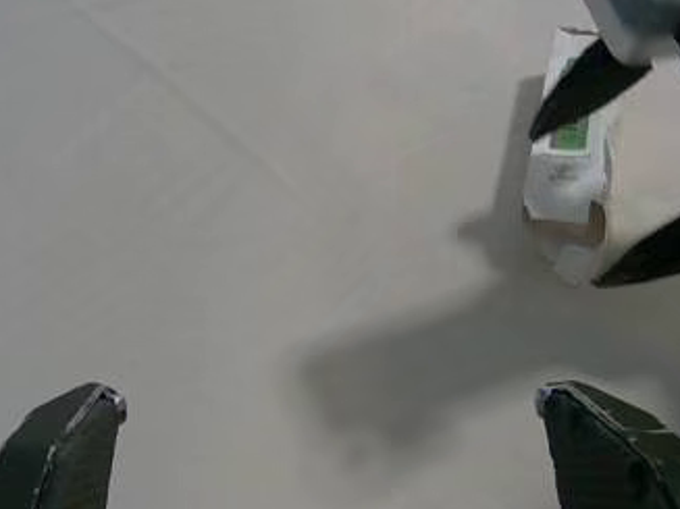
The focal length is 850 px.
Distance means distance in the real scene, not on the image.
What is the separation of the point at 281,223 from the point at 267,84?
4.90 inches

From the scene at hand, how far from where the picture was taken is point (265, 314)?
1.240ft

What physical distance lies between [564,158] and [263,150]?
159 mm

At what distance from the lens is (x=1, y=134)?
49.8 centimetres

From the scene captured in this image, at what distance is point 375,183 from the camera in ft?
1.43

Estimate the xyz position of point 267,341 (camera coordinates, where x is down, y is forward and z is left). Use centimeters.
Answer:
(3.8, 36.7, 3.2)

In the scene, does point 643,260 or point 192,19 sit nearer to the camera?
point 643,260

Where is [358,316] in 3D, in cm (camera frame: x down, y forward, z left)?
(2.8, 37.4, -0.8)

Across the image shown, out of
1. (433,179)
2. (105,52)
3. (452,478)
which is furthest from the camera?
(105,52)

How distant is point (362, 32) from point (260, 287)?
0.22 m

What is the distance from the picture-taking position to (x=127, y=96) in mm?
514

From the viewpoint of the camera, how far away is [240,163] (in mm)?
457

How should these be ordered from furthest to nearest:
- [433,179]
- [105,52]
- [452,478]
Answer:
1. [105,52]
2. [433,179]
3. [452,478]

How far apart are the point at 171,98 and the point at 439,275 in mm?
215

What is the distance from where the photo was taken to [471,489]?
1.045 feet

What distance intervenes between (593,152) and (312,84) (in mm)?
179

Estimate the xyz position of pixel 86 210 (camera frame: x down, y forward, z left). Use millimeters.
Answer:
(-23, 438, 134)

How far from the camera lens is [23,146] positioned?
485 mm

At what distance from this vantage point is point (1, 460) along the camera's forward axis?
8.1 centimetres

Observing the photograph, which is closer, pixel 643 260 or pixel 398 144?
pixel 643 260

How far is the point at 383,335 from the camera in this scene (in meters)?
0.37

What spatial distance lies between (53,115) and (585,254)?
0.32 metres
